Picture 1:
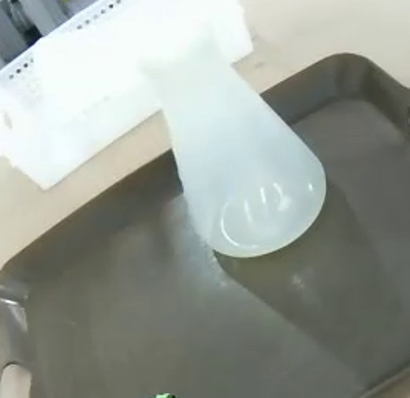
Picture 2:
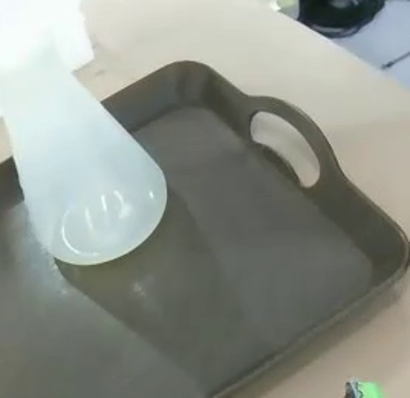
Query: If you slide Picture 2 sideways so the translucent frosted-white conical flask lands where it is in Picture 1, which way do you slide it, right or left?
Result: Right
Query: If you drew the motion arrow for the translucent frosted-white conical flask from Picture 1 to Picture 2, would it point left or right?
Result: Left
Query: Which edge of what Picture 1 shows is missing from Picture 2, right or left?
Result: Left
